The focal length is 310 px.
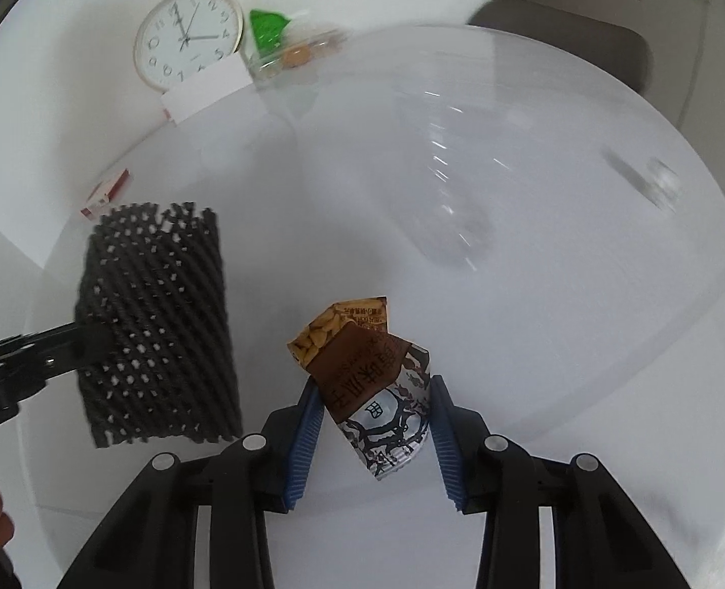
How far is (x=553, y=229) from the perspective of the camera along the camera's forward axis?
19.6 centimetres

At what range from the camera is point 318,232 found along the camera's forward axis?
9.59 inches

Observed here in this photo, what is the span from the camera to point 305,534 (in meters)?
0.140

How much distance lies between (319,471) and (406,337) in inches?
3.76

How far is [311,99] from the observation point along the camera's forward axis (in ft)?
1.254

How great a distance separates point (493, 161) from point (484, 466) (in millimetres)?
252

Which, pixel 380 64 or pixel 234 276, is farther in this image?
pixel 380 64

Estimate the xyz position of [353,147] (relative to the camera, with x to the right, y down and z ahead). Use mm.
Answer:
(-10, -149, 292)

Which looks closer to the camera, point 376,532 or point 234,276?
point 376,532

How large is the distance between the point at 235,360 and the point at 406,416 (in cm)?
14.7

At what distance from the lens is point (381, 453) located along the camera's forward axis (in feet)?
0.329

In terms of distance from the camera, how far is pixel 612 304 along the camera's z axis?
16.0 centimetres

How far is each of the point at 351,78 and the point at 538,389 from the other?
468 millimetres

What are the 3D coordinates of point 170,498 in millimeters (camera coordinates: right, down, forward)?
(-47, 48, 52)

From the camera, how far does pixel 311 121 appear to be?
34.2 centimetres

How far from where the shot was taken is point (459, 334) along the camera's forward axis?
179 millimetres

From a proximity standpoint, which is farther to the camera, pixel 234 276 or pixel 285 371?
pixel 234 276

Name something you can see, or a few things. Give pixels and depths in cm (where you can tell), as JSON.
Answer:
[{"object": "green-topped bag", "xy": [273, 34]}, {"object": "small red box", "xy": [107, 194]}, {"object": "white card", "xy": [205, 91], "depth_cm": 48.6}, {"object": "clear plastic bottle", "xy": [451, 186]}, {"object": "wall clock", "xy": [187, 37]}, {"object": "crumpled snack wrapper", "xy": [369, 378], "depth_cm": 10.6}]
